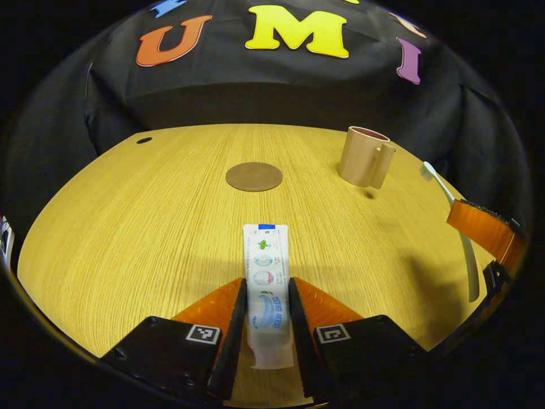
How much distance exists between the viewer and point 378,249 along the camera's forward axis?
191mm

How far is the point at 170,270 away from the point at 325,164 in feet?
1.120

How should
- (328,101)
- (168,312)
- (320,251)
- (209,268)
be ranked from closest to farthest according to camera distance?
(168,312), (209,268), (320,251), (328,101)

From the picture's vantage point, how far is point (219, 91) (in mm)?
449

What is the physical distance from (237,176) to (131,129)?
0.576m

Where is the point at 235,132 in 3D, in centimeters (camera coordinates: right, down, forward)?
(-10.5, -23.5, 47.7)

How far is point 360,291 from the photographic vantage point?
0.147 metres

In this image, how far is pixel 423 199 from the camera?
0.288m

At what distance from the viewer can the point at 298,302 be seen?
101mm

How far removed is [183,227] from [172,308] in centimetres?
11.0

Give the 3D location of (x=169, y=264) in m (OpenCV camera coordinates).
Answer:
(-0.106, 0.070, 0.157)

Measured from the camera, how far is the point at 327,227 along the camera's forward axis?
0.712 feet

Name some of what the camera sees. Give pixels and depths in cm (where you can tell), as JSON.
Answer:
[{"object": "cup", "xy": [365, 157], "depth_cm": 25.6}, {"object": "toothbrush", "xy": [428, 171]}, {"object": "toothpaste", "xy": [266, 284], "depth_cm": 12.5}, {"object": "coaster", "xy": [254, 176], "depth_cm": 29.6}, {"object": "desk", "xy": [146, 227], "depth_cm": 19.1}]

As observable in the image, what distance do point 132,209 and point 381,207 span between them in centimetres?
38.9

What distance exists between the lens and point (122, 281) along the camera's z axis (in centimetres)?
12.6

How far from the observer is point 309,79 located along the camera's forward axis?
1.444ft

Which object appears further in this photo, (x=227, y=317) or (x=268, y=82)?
(x=268, y=82)

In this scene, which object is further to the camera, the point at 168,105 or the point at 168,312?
the point at 168,105
